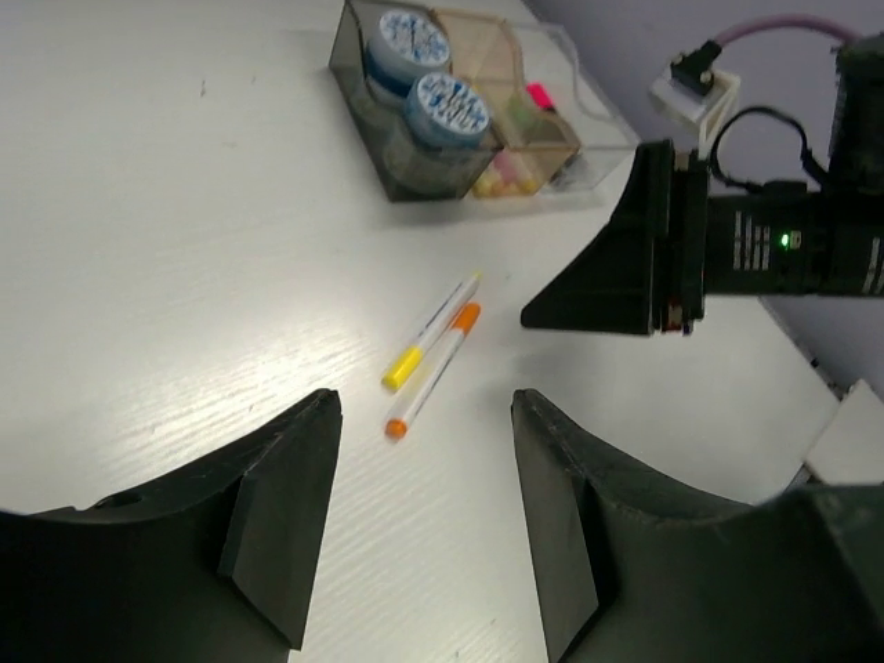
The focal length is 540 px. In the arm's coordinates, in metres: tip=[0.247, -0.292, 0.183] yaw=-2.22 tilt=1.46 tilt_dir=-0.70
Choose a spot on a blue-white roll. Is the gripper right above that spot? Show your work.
Blue-white roll: pixel (409, 47)
Where the gripper would land: (296, 531)
Error right in the picture: about 0.020 m
Error up in the picture: about 0.336 m
Picture right, in the arm's axes = (cos(yaw), sin(yaw)) = (cos(-2.22), sin(-2.22)) = (-0.605, -0.797)
Picture up, in the arm's axes = (-sin(yaw), cos(yaw)) = (0.797, -0.605)
Move = error right * picture right + error up * picture up = 0.020 * (-0.605, -0.797) + 0.336 * (0.797, -0.605) = (0.256, -0.219) m
Target = tip + move = (0.247, -0.292) + (0.256, -0.219) = (0.503, -0.511) m
Distance to move = sqrt(0.256^2 + (-0.219)^2) = 0.337 m
Lined up (within 0.02 m)? 0.337 >= 0.02, so no
